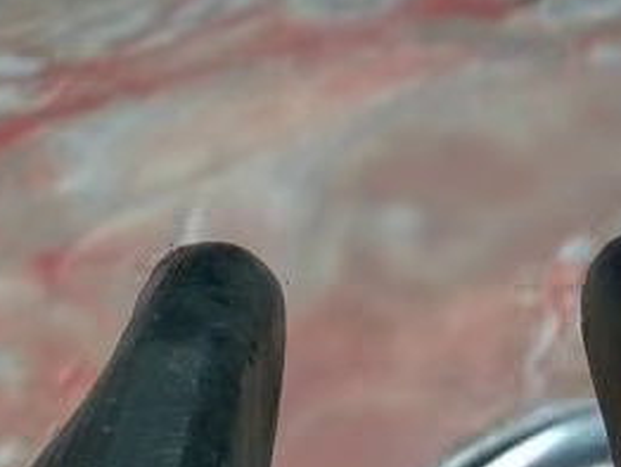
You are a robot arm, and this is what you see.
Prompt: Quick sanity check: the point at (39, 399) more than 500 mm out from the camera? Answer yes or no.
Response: No.

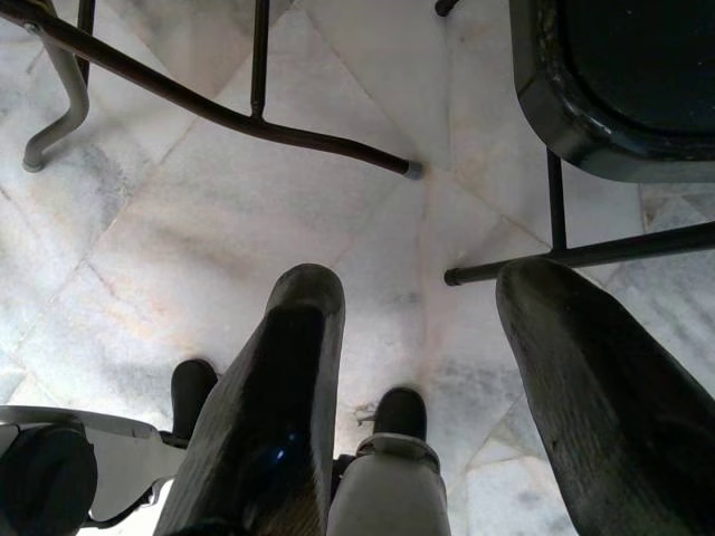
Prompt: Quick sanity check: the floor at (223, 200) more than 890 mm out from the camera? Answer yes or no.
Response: No.

